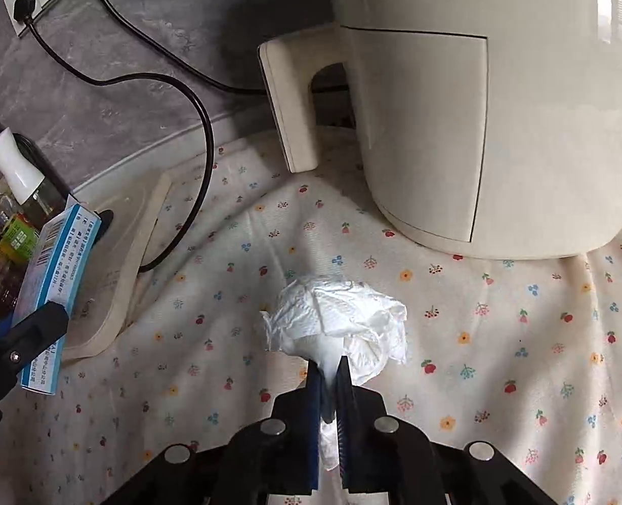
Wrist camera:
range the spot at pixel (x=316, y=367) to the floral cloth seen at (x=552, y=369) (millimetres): 120
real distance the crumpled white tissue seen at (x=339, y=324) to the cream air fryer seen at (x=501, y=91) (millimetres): 109
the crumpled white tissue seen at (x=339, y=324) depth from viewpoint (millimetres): 109
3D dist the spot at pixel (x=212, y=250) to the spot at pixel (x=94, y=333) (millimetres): 114
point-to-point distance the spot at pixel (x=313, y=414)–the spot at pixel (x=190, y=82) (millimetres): 339
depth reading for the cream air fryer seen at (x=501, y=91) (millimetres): 89
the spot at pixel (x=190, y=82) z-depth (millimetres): 285
